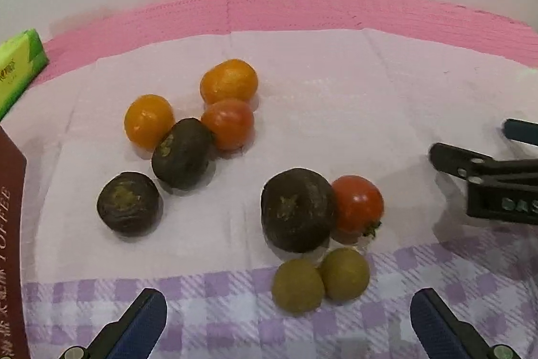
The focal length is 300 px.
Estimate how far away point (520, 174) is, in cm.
12.2
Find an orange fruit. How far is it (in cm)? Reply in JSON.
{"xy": [233, 78], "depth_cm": 17.6}
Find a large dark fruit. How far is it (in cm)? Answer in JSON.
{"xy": [296, 199], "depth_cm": 13.1}
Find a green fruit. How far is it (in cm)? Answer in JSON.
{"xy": [344, 270], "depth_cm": 12.6}
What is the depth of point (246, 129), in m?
0.171
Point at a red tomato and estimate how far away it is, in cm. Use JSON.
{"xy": [358, 199], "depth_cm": 13.7}
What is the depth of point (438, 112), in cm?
21.4
